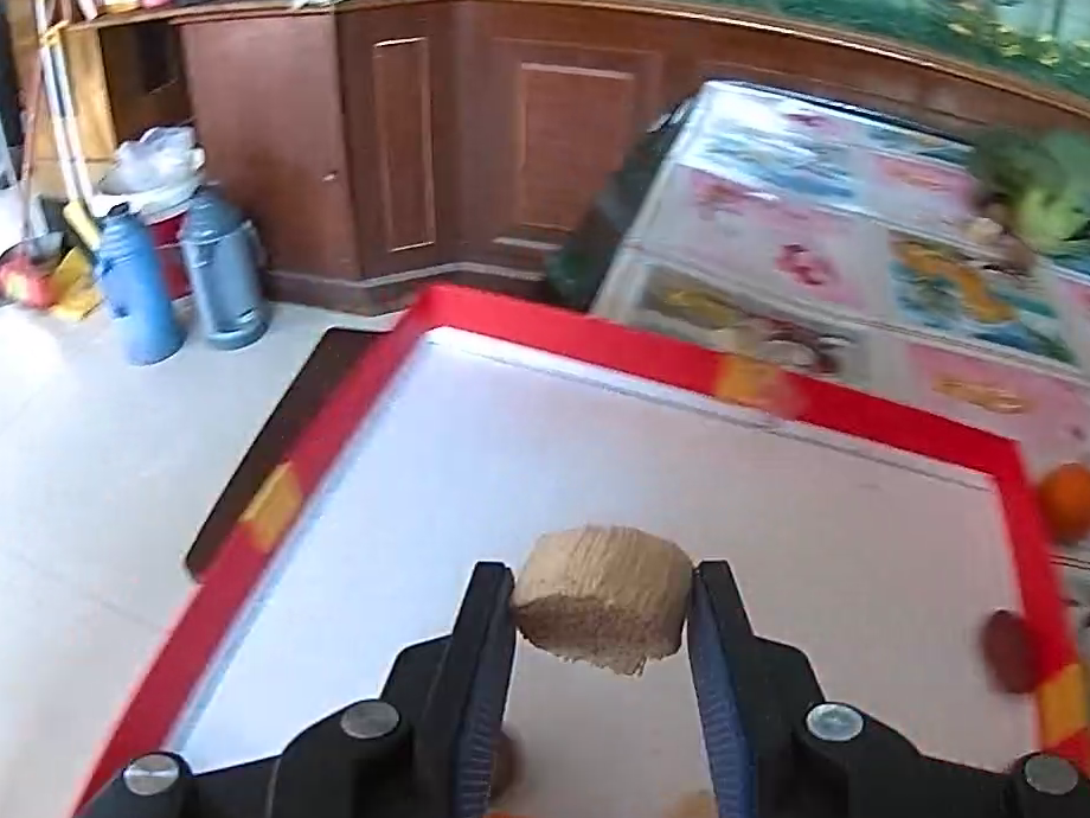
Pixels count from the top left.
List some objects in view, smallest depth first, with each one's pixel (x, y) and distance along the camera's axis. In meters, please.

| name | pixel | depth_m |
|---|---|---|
| blue thermos | [128, 272] | 1.297 |
| blue thermos | [218, 247] | 1.351 |

